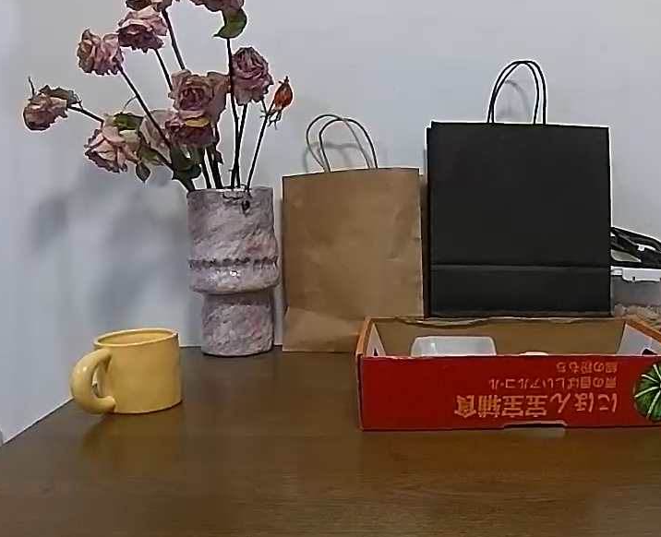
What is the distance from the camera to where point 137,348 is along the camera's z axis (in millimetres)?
695

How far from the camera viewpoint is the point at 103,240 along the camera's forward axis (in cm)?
110.6

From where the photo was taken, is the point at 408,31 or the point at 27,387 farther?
the point at 27,387

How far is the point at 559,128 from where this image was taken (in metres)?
0.91

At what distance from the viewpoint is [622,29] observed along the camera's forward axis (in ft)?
3.21

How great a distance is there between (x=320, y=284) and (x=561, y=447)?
51.8 cm

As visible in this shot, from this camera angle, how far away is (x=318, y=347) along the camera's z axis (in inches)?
38.86

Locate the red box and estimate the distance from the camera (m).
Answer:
(527,391), 0.596 m

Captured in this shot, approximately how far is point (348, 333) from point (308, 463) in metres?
0.44

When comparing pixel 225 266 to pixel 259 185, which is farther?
pixel 259 185

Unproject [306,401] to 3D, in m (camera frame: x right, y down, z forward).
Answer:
(-0.027, 0.141, 0.724)

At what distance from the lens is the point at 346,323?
0.99m

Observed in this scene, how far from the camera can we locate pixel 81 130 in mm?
1095

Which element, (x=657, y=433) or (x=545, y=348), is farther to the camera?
(x=545, y=348)

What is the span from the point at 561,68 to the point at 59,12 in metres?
0.83

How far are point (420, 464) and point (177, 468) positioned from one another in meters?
0.20

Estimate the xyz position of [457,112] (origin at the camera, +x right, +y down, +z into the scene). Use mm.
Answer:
(188, -242, 1023)

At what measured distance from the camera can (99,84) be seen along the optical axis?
1078mm
